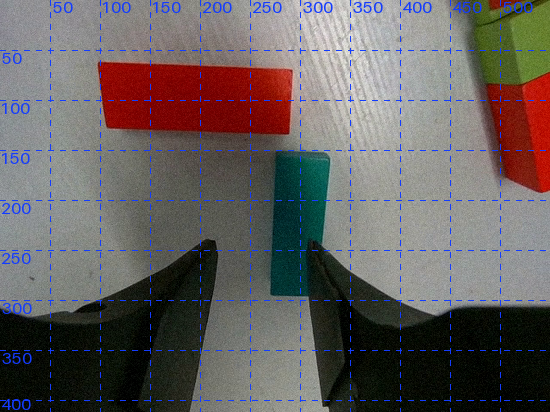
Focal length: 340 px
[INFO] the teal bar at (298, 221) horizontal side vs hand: Right.
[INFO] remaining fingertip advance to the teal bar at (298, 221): 19 millimeters.
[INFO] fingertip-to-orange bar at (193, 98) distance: 69 millimeters.
